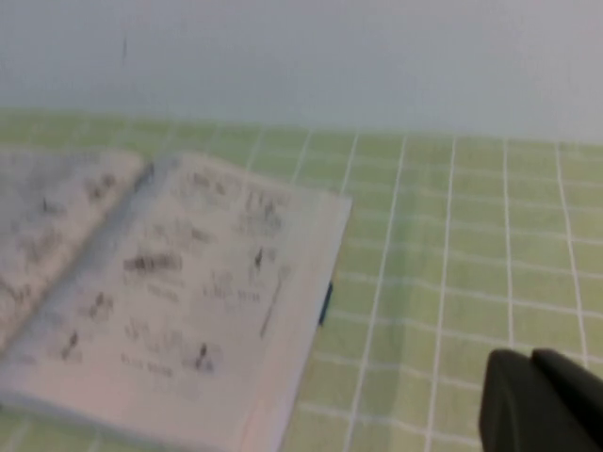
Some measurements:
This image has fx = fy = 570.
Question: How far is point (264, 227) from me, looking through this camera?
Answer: The camera is 0.472 meters from point (264, 227).

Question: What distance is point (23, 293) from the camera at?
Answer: Maybe 0.403 meters.

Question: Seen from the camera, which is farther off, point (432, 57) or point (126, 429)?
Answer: Point (432, 57) lies farther out.

